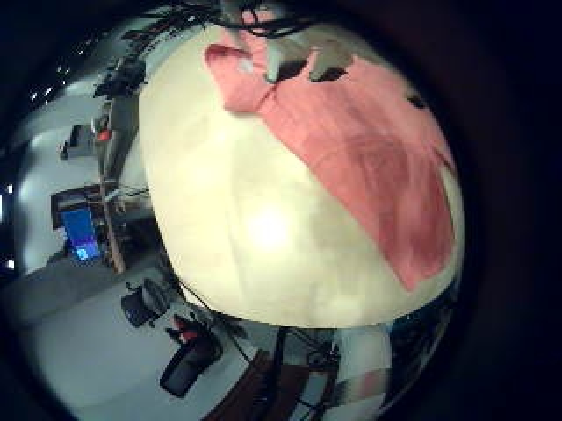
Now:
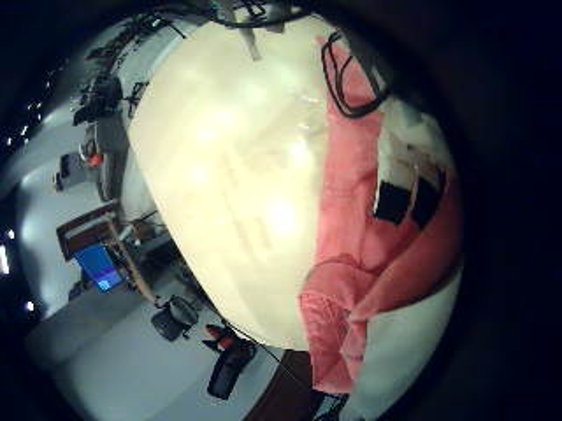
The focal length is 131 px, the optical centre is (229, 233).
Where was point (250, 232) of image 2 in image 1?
[197, 132]
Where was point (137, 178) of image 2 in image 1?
[138, 161]
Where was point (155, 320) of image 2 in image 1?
[125, 302]
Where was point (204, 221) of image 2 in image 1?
[169, 139]
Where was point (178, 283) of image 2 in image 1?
[156, 270]
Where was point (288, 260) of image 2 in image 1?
[223, 145]
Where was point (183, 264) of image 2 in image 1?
[163, 248]
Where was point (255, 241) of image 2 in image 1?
[199, 138]
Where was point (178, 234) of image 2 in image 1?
[149, 164]
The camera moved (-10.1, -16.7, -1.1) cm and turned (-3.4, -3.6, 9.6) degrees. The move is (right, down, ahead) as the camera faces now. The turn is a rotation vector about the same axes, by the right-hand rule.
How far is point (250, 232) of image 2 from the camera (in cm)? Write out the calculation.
Match in image 1: (197, 132)
Lens distortion: too large to triangulate
Depth by eye: about 18.5 cm
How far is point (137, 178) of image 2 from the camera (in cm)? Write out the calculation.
Match in image 1: (138, 161)
Lens distortion: too large to triangulate
Depth by eye: about 196.0 cm
